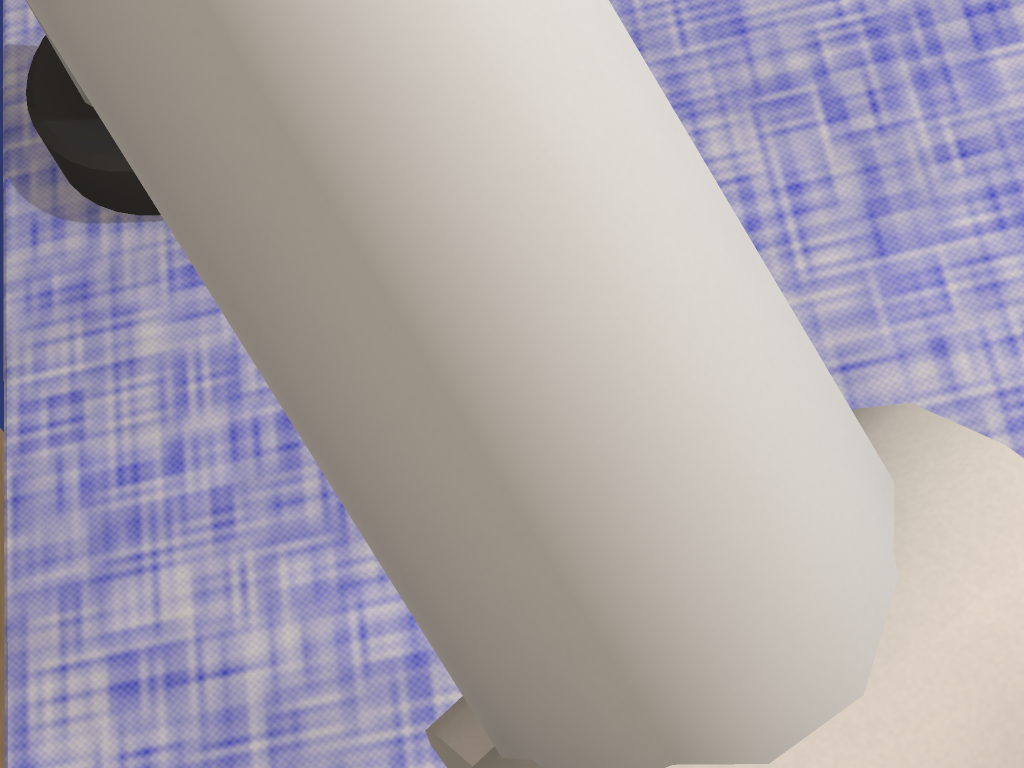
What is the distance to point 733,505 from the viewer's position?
0.22 meters

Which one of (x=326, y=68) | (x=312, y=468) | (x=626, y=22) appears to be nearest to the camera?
(x=326, y=68)

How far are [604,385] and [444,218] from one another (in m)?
0.02

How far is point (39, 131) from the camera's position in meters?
0.79

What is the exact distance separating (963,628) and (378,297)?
7.0 centimetres

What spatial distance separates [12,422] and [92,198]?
9.2 centimetres

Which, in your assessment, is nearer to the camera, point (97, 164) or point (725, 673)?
point (725, 673)

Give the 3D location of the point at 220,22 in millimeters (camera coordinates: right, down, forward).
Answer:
(-29, -36, 216)

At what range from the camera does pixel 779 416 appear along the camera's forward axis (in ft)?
0.75

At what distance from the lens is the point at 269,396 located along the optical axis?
2.468 ft

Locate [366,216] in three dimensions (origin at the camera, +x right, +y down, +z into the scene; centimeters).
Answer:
(-1.5, -1.7, 21.8)

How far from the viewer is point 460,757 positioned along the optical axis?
1.686ft

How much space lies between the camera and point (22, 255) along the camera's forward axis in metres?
0.81

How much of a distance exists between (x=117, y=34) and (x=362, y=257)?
0.03m

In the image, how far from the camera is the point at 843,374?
71.1 cm

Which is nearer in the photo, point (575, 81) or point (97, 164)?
point (575, 81)

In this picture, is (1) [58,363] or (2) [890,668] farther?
(1) [58,363]

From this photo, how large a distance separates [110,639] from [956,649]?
0.52m

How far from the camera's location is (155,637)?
0.71 metres

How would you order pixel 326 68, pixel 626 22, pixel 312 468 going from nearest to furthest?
pixel 326 68 → pixel 312 468 → pixel 626 22

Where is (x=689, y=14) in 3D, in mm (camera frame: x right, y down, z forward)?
(65, -136, 803)

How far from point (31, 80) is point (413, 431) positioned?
24.23 inches

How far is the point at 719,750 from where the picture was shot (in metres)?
0.23
